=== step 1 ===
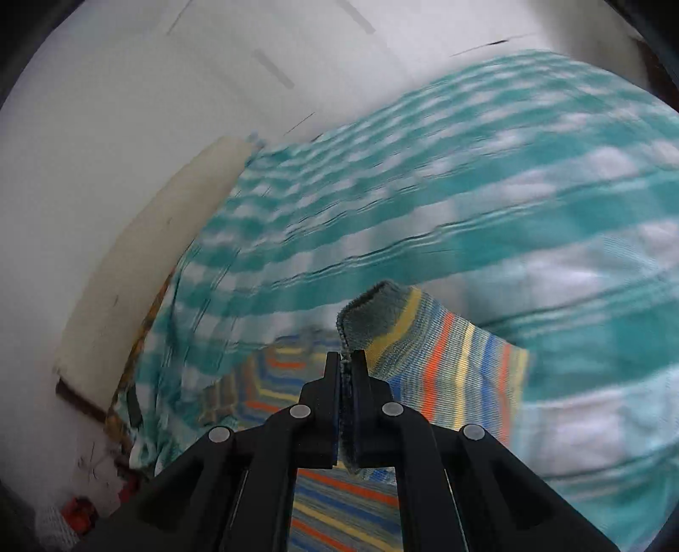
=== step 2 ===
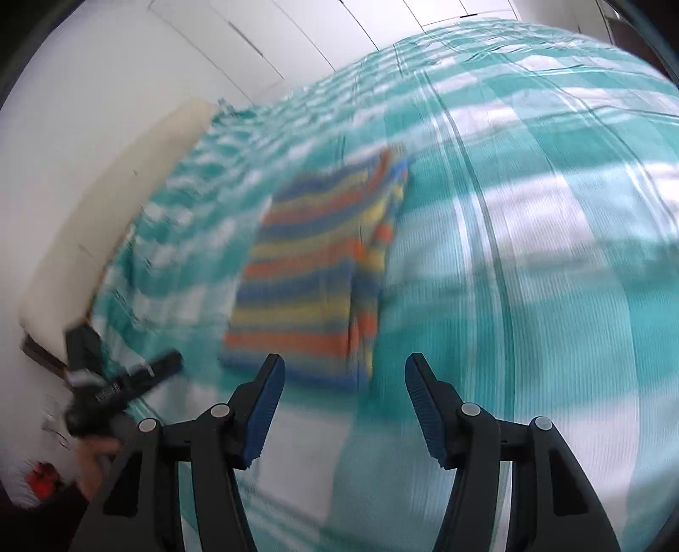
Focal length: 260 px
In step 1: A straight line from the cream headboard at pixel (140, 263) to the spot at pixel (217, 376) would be 65 centimetres long.
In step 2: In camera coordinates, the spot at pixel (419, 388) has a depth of 9 centimetres.
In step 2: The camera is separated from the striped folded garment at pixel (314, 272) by 24 centimetres.
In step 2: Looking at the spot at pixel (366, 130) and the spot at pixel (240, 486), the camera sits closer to the spot at pixel (240, 486).
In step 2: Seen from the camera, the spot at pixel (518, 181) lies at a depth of 15 centimetres.
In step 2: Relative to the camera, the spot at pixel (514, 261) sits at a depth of 13 centimetres.
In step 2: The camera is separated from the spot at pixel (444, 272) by 16 centimetres.
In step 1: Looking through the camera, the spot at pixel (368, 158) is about 76 centimetres away.
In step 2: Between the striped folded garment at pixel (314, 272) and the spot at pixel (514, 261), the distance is 17 centimetres.
